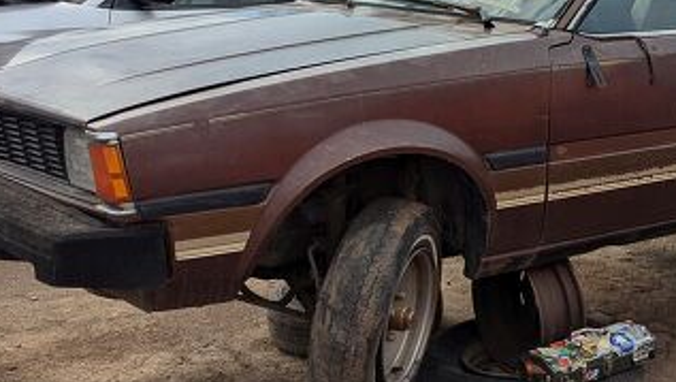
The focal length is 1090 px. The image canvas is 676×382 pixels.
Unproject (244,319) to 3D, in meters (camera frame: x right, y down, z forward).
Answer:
(-0.39, 0.54, 4.70)

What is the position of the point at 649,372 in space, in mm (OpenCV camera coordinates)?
(1146, 672, 3941)

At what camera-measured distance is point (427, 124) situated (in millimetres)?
3068

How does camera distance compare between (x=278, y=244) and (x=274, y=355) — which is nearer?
(x=278, y=244)

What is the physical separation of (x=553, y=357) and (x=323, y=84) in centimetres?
121

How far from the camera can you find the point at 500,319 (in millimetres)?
3746

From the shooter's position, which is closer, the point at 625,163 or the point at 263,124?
the point at 263,124

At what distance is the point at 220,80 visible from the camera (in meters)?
2.93

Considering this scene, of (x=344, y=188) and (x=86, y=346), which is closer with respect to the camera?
(x=344, y=188)

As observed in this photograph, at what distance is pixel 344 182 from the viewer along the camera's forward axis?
3134 millimetres

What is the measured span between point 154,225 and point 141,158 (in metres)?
0.17

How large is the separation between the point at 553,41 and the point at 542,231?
598mm

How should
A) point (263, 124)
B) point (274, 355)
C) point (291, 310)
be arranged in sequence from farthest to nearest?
point (274, 355)
point (291, 310)
point (263, 124)

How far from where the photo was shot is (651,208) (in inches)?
143

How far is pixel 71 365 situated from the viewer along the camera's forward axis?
4283 millimetres

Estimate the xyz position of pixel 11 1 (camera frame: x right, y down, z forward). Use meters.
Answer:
(-1.80, -1.06, 6.33)

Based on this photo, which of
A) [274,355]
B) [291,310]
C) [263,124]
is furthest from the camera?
[274,355]

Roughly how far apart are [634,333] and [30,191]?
77.3 inches

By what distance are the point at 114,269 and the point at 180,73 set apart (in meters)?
0.57

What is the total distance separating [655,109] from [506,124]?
630 millimetres

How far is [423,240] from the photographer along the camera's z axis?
10.1ft

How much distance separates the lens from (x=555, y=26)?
3.36m

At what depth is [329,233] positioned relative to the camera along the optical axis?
3219 mm
